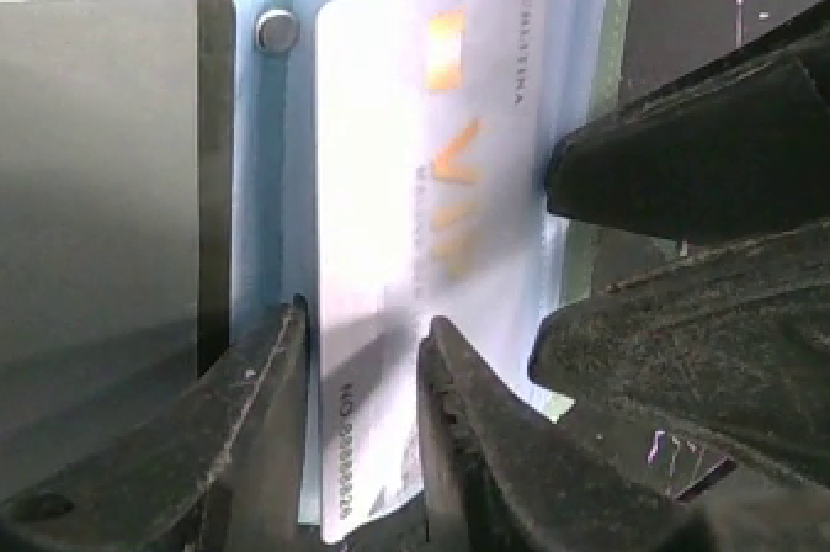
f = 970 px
> If the robot picked up the white VIP credit card at pixel x=429, y=70, would it need to carry it left or right to reach the dark grey card at pixel x=8, y=171?
left
> Determine whether the dark grey card at pixel x=8, y=171 is down or up from the white VIP credit card at pixel x=429, y=70 in the image.
down
